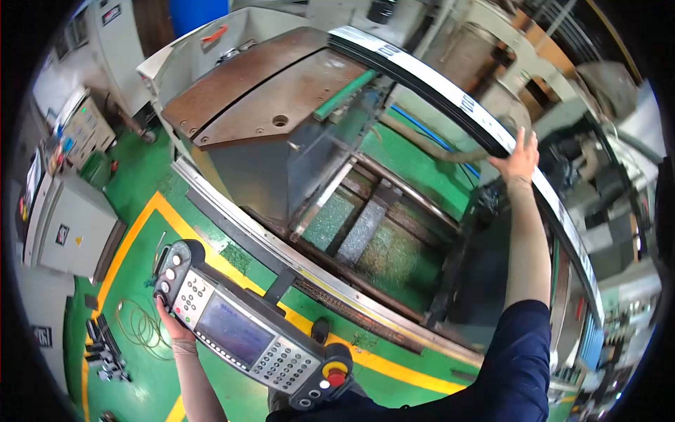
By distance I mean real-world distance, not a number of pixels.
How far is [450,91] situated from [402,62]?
0.468ft

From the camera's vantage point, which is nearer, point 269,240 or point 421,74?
point 421,74

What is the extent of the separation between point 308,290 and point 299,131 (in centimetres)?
95.9

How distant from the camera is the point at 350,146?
1110mm

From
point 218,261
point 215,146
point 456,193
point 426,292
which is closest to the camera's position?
point 215,146

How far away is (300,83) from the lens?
0.40m

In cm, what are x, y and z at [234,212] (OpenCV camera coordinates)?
(-51.3, -0.2, 93.1)

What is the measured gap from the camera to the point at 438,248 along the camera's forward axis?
5.104ft

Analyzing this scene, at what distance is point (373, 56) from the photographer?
438 mm

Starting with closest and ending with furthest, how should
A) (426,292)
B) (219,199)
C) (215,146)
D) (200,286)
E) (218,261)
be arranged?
(215,146) < (200,286) < (219,199) < (218,261) < (426,292)

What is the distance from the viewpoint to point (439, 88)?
1.406 feet

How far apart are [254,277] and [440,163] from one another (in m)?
2.04

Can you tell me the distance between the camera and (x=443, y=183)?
1946 mm

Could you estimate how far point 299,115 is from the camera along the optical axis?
361 mm

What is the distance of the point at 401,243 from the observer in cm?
164.4

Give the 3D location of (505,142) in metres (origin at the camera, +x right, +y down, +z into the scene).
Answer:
(0.432, -0.186, 0.435)

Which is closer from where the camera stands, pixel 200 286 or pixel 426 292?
pixel 200 286

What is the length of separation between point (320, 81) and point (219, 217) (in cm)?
111.5

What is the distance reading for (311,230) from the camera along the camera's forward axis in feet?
4.94

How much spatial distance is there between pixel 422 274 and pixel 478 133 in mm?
1340

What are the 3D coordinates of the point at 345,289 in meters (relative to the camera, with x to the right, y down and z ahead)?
(0.011, 0.346, 0.934)

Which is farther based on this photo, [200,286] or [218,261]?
[218,261]

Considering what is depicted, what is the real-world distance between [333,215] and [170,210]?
132.3 centimetres
